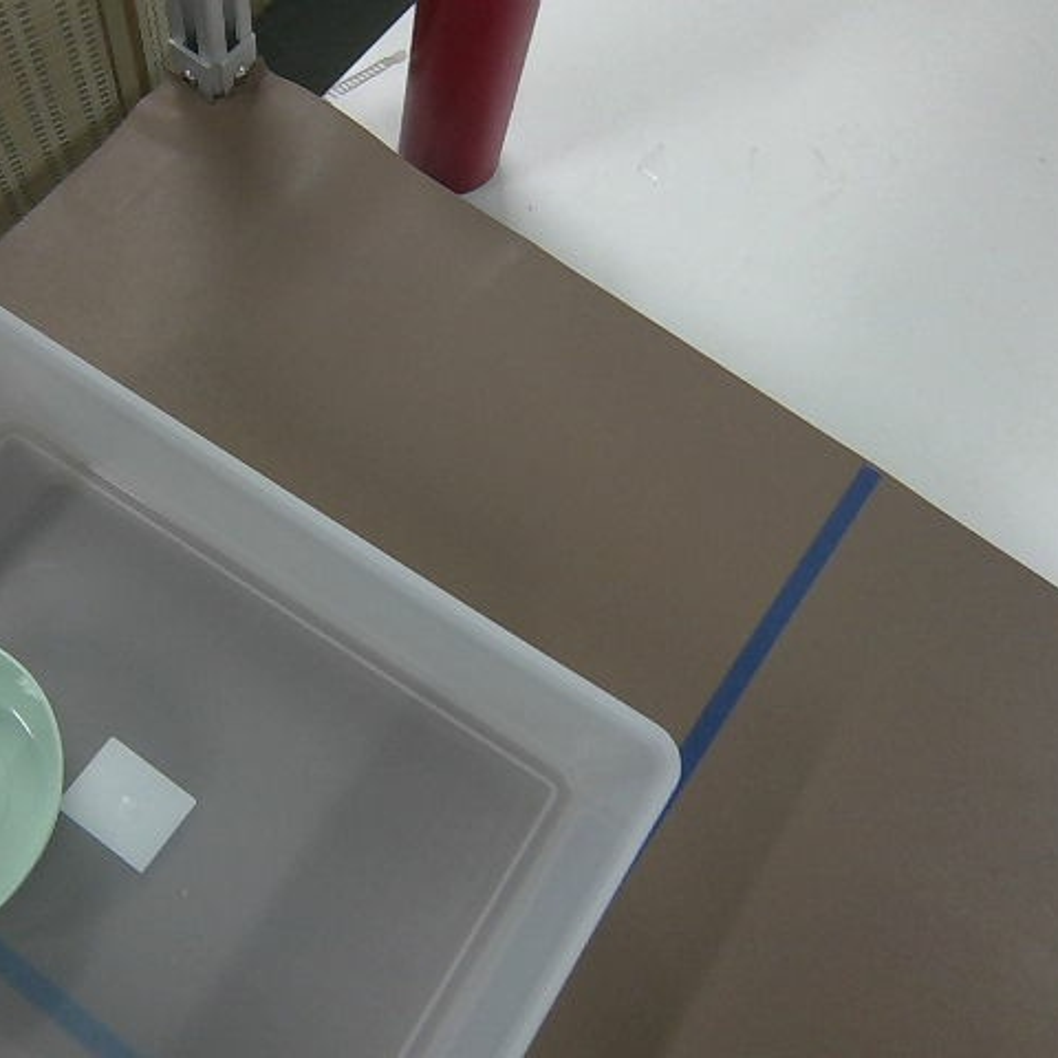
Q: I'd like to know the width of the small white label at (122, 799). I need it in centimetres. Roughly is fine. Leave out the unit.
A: 4
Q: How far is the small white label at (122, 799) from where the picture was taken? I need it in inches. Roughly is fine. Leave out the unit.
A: 16
